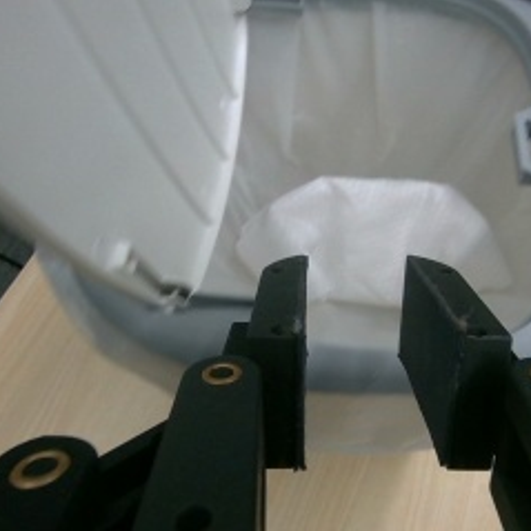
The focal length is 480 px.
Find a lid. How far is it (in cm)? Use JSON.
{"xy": [65, 98], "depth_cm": 10.4}
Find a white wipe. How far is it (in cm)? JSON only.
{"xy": [356, 223], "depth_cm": 22.6}
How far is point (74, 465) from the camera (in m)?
0.056
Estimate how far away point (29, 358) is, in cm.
39.3
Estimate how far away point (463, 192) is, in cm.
24.0
